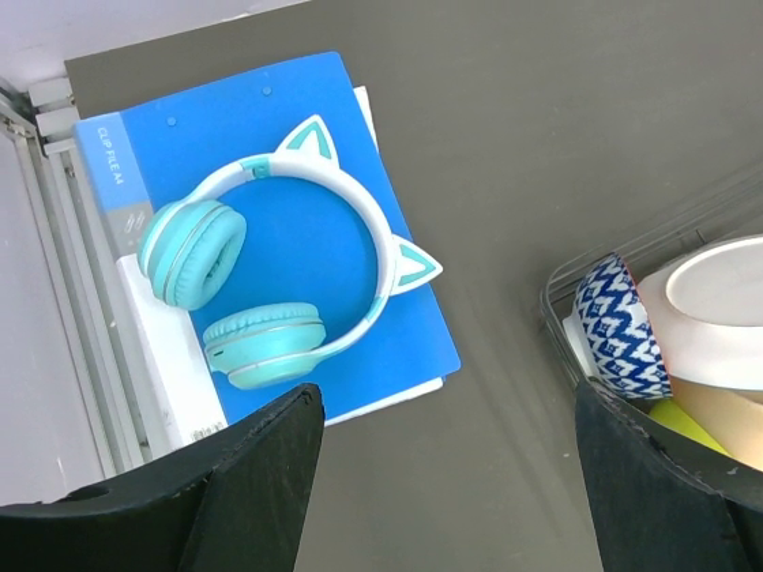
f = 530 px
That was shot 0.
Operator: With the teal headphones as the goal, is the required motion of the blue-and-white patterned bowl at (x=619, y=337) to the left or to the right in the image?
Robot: left
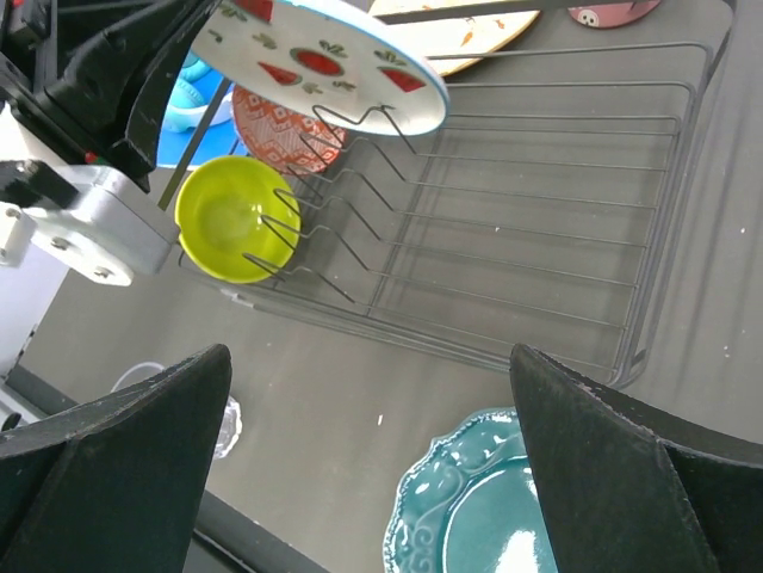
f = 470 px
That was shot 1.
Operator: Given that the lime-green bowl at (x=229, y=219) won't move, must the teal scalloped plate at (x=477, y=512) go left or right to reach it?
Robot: left
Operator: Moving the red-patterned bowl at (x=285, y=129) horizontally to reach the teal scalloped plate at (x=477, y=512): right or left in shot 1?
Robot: right
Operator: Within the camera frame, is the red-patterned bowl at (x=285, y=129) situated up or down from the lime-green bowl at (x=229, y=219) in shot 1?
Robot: up
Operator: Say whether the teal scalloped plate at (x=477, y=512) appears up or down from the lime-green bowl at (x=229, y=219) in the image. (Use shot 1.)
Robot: down
